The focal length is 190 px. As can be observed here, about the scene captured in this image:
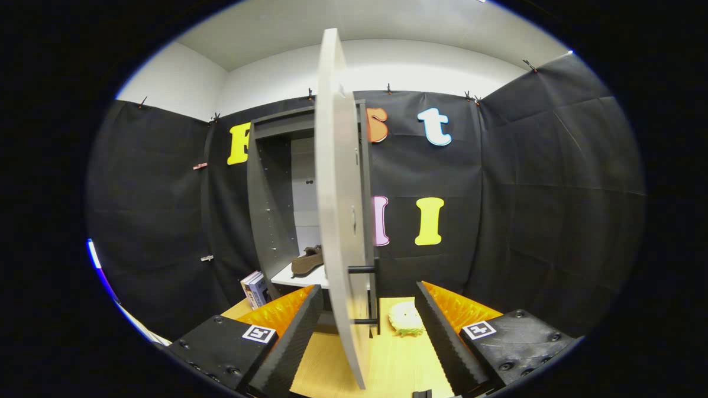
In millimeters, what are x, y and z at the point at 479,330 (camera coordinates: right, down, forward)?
(56, 68, 53)

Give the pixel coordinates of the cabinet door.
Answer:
(338, 210)

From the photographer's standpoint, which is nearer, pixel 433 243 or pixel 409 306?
pixel 409 306

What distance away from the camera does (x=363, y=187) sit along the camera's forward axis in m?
0.488

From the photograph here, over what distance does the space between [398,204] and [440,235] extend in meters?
0.329

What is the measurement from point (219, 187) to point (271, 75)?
97.4 centimetres

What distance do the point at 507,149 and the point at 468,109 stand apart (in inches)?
15.84

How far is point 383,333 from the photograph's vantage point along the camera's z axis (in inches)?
22.99

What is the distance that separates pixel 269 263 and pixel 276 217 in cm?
20.5

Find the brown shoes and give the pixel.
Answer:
[307,261]

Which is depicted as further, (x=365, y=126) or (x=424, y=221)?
(x=424, y=221)

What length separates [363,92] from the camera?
3.357 feet

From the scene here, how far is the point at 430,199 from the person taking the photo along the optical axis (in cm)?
99.3

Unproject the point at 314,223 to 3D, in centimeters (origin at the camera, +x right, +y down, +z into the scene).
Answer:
(-17.8, 12.2, 84.6)

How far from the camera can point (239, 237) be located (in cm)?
105.5

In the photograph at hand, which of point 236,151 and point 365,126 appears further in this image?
point 236,151

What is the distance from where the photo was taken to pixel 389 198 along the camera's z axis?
3.294 ft

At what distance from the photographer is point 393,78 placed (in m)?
1.011

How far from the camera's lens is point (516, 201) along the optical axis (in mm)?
725
